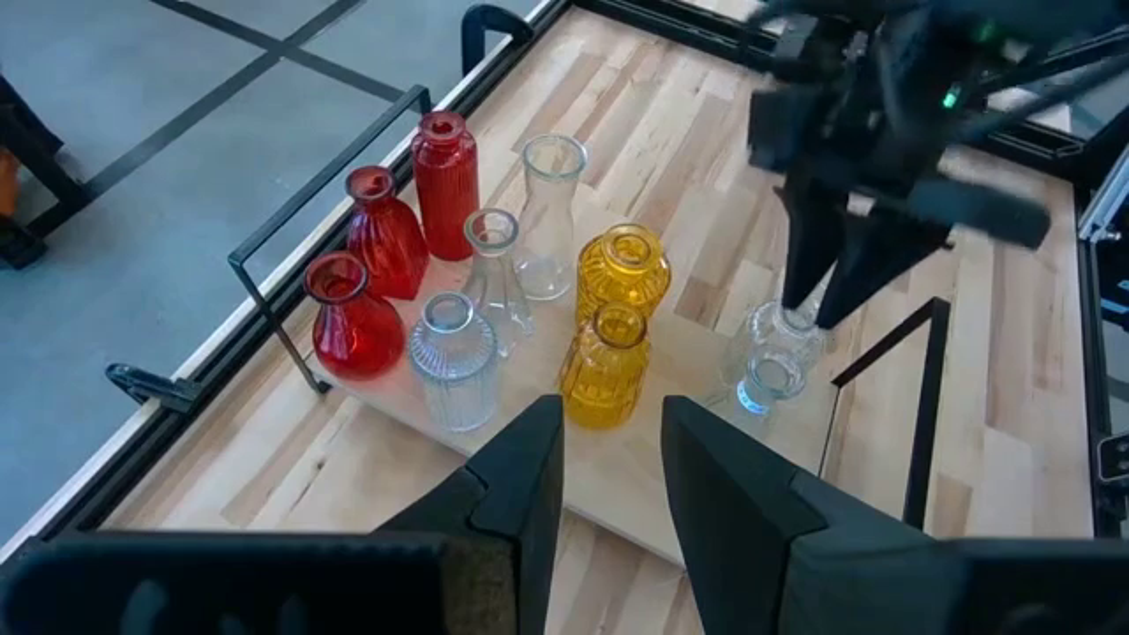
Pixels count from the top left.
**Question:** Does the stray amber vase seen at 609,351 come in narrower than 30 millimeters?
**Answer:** no

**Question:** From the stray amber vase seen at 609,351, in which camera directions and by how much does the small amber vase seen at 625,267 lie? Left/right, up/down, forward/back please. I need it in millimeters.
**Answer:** 14 millimeters to the right, 59 millimeters up, 39 millimeters forward

